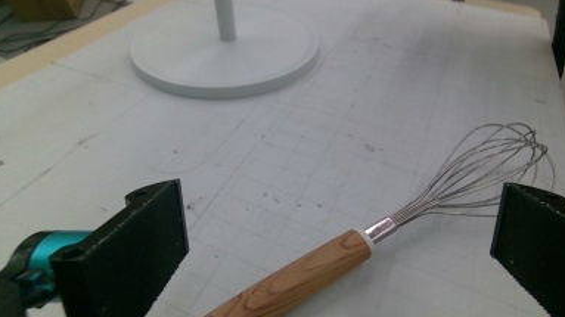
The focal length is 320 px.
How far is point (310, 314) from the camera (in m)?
0.177
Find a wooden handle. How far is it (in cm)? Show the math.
Location: (289, 282)
Endpoints: (260, 282), (280, 316)
Span in the image = sqrt((280 - 260)^2 + (316 - 282)^2) = 39 px
True span: about 2.0 cm
Depth = focal length * true span / span in the image = 320 * 2.0 / 39 = 16.4 cm
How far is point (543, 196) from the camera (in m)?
0.079
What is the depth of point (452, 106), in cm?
31.5
